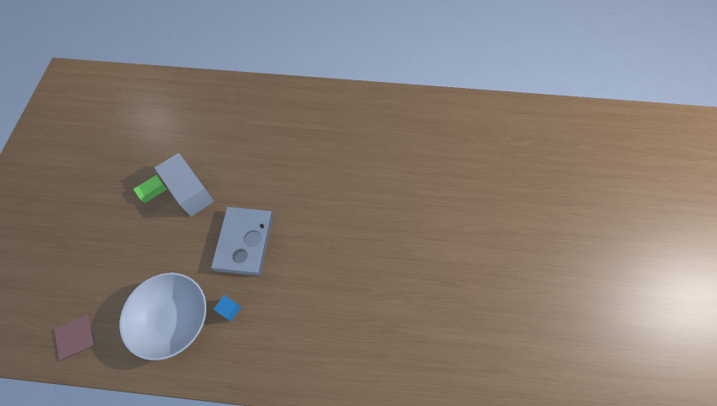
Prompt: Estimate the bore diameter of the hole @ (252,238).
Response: ~3 centimetres

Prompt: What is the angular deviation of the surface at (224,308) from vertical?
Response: ~90°

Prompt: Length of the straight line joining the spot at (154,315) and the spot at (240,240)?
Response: ~20 centimetres

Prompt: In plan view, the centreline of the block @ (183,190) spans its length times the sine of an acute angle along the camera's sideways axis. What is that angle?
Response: ~38°

